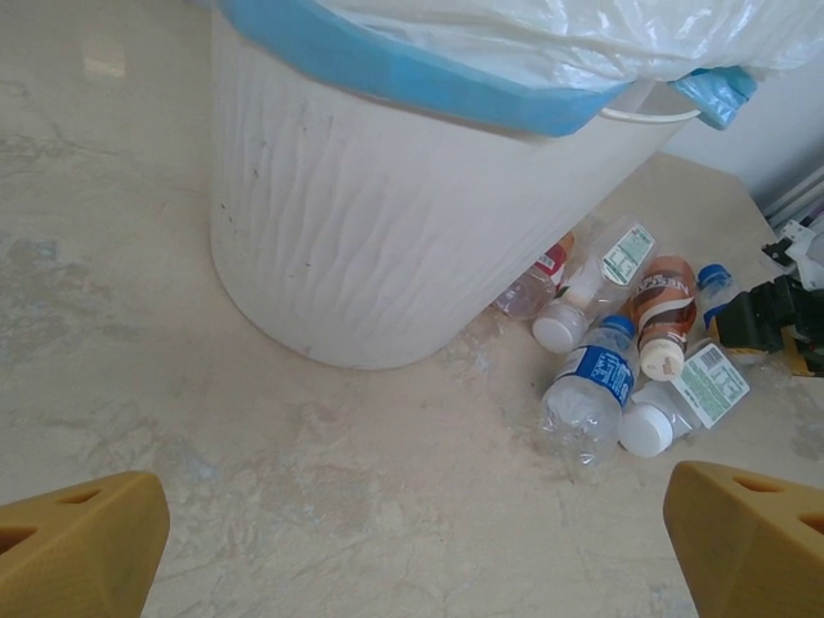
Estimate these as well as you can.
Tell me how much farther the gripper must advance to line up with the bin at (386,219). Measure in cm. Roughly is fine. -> 15
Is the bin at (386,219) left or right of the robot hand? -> left
